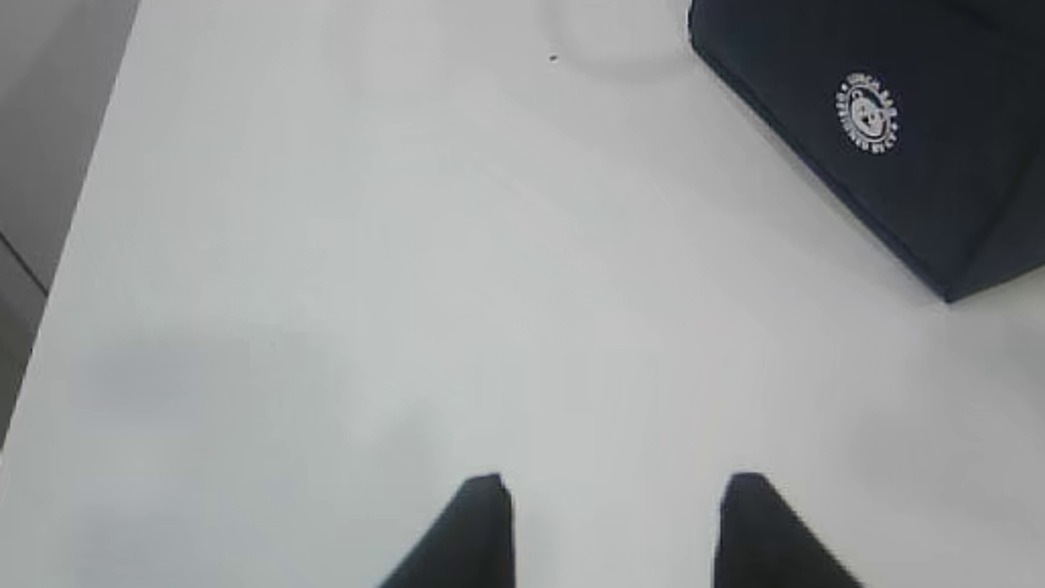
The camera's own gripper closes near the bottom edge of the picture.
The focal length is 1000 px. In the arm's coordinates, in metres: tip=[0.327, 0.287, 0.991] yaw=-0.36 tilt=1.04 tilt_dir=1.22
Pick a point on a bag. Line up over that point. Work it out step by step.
Bag: pixel (960, 55)
Spot straight below the gripper: below the picture
Offset right in the picture ~ 0.123 m
Offset up in the picture ~ 0.238 m
Picture right, in the arm's axes = (cos(yaw), sin(yaw)) = (cos(-0.36), sin(-0.36)) = (0.936, -0.352)
Picture up, in the arm's axes = (-sin(yaw), cos(yaw)) = (0.352, 0.936)
Move = offset right * picture right + offset up * picture up = 0.123 * (0.936, -0.352) + 0.238 * (0.352, 0.936) = (0.199, 0.179) m
Goal = tip + move = (0.327, 0.287) + (0.199, 0.179) = (0.526, 0.466) m
Distance to move = sqrt(0.199**2 + 0.179**2) = 0.268 m
Lined up before the move (within 0.02 m)? 0.268 >= 0.02, so no
